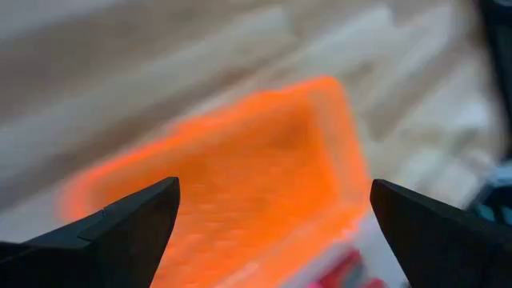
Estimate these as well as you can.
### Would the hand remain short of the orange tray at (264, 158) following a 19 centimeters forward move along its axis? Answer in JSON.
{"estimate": false}

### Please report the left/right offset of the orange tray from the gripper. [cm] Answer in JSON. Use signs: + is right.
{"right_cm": -0.5}

